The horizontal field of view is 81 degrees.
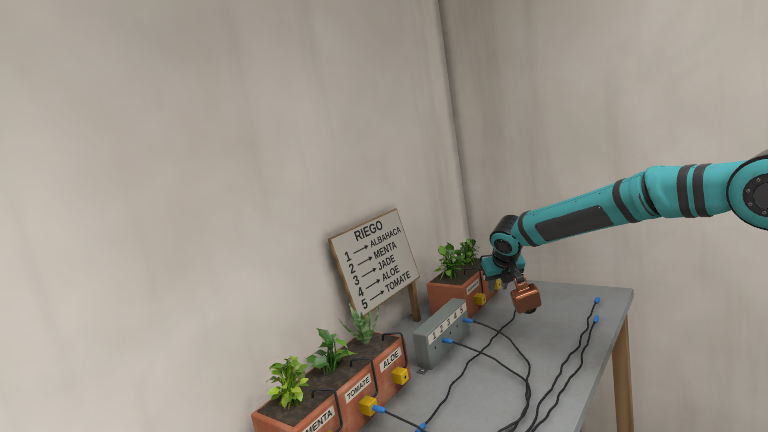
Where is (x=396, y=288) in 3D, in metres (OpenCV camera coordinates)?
(0.037, 0.212, 1.328)

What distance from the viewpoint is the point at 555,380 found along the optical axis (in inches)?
40.05

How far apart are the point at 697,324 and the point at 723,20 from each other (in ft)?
2.953

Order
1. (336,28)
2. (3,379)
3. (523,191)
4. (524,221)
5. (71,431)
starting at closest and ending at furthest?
(3,379)
(71,431)
(524,221)
(336,28)
(523,191)

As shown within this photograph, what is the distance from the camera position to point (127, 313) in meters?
0.800

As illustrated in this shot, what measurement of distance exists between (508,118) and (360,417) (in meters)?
1.129

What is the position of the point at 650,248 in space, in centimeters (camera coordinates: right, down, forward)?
(85.8, 10.5, 146.2)

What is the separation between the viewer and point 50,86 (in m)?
0.711

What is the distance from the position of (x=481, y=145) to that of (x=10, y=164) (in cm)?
139.8

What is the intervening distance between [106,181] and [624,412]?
1.586m

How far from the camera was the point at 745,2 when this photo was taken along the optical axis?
1.176 meters

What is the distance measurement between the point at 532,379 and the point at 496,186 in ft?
2.742

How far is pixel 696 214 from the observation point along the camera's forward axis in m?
0.795

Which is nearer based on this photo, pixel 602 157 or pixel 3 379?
pixel 3 379

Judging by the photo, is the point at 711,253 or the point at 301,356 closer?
the point at 301,356

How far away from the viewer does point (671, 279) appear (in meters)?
1.451

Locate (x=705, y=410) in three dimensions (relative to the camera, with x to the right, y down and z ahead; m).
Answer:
(1.058, 0.640, 1.495)

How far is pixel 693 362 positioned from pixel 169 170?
164.2cm

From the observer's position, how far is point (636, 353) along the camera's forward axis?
1577 millimetres

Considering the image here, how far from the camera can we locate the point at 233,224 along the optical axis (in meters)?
0.971

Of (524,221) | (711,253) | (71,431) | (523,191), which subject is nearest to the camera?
(71,431)

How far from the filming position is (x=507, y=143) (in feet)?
5.405

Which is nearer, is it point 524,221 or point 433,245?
point 524,221
